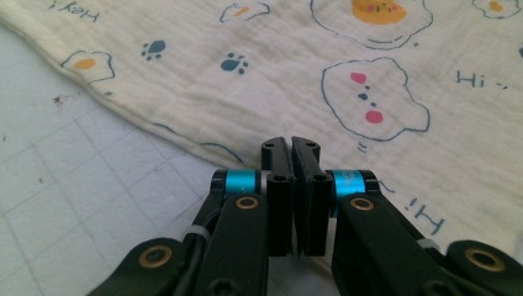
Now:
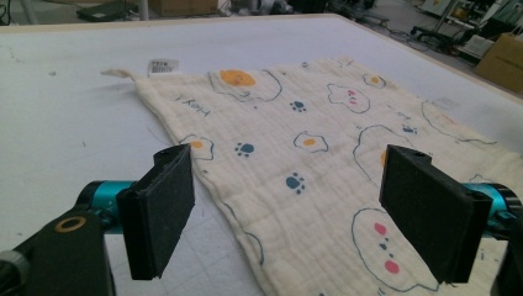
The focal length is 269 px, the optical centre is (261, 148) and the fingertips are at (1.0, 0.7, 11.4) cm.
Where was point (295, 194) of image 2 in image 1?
[237, 75]
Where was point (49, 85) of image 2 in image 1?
out of view
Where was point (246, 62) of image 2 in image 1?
out of view
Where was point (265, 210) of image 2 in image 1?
[208, 106]
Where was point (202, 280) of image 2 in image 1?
[125, 202]
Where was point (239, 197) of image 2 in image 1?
[168, 108]
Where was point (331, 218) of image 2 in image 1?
[292, 85]
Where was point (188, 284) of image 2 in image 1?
[107, 209]
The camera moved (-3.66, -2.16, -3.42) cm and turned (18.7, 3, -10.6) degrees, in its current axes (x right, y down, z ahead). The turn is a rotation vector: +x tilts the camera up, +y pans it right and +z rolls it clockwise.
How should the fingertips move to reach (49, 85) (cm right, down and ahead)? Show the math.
Same point in image 1: out of view, so can't triangulate
Estimated depth ~ 21.9 cm
Right of the camera ~ -17.5 cm
Down from the camera ~ -5.1 cm
From the fingertips = (right, down, depth) - fingertips = (-17.5, -5.1, 21.9) - (1.0, 0.7, 11.4) = (-18.5, -5.8, 10.5) cm
Between the fingers? no
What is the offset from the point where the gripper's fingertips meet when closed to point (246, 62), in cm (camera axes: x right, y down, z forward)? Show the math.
Same point in image 1: out of view, so can't triangulate
Estimated depth ~ 31.9 cm
Right of the camera = (x - centre x) * depth / focal length = (246 - 261) * 31.9 / 269 = -1.8 cm
Down from the camera = (y - centre y) * depth / focal length = (62 - 148) * 31.9 / 269 = -10.2 cm
From the fingertips = (right, down, depth) - fingertips = (-1.8, -10.2, 31.9) - (1.0, 0.7, 11.4) = (-2.8, -10.9, 20.5) cm
Between the fingers? no
